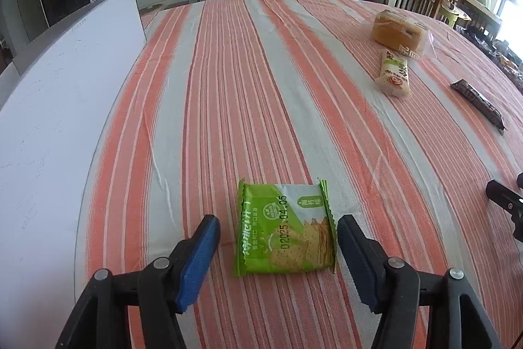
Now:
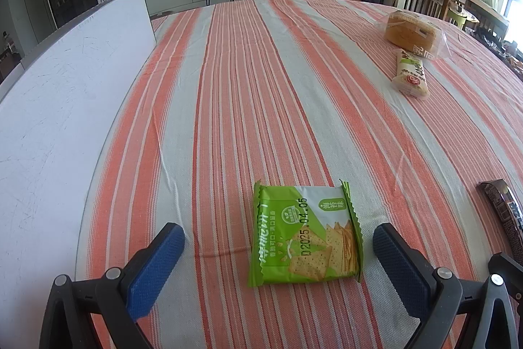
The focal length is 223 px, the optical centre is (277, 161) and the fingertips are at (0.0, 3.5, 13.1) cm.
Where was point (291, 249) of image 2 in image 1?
[271, 243]
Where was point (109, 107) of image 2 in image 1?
[100, 108]
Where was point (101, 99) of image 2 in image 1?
[93, 100]
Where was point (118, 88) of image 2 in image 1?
[110, 88]
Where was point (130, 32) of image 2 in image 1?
[120, 34]
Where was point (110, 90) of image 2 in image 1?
[102, 90]
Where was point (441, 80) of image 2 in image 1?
[425, 80]
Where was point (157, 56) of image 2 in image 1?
[147, 55]
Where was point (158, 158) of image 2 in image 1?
[150, 158]
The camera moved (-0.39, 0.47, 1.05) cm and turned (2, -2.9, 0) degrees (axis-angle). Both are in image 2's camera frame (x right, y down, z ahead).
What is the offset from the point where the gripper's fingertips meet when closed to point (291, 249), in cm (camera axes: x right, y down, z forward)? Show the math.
Match in image 1: (271, 243)
Lens distortion: small
Corrected for the turn = (271, 243) rotated by (-2, 2.9, 0) degrees = (282, 252)
Parallax in x = 282 - 291 = -9 px, too small to triangulate
Depth by eye ≈ 9.6 cm
Right of the camera ≈ 0.6 cm
Down from the camera ≈ 4.0 cm
Offset = (right, down, depth) - fingertips = (0.6, 4.0, 9.6) - (0.0, 3.5, 13.1) = (0.6, 0.5, -3.5) cm
Between the fingers? maybe
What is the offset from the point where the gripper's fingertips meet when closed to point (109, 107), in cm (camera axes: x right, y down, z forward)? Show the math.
Match in image 1: (100, 108)
Lens distortion: too large to triangulate
Depth by eye ≈ 15.8 cm
Right of the camera ≈ -15.5 cm
Down from the camera ≈ -5.0 cm
Offset = (right, down, depth) - fingertips = (-15.5, -5.0, 15.8) - (0.0, 3.5, 13.1) = (-15.5, -8.5, 2.7) cm
Between the fingers? no
